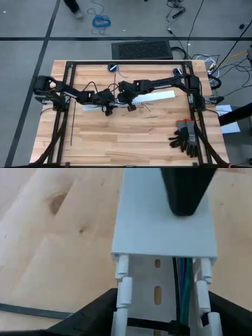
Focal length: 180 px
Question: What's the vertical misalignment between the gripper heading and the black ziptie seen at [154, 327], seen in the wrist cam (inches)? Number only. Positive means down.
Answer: 0.9

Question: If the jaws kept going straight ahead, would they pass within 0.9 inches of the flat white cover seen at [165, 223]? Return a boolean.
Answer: false

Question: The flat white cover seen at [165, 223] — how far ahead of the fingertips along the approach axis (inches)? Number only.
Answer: 0.2

